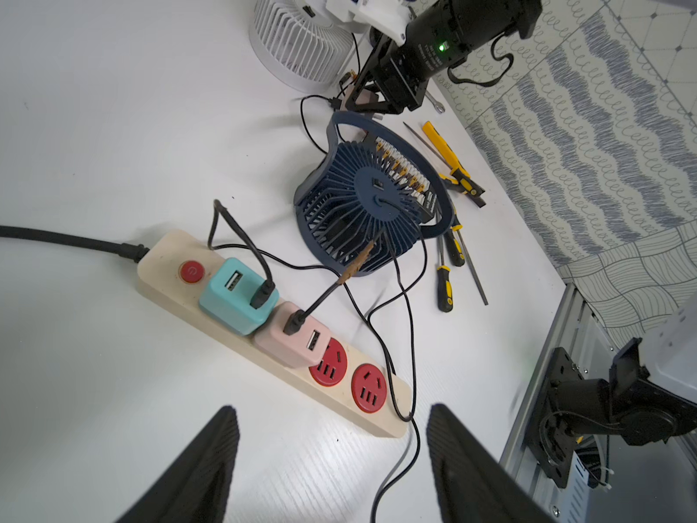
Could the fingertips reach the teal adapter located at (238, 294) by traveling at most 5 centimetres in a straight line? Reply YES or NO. NO
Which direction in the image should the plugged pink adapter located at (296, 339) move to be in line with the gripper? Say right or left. right
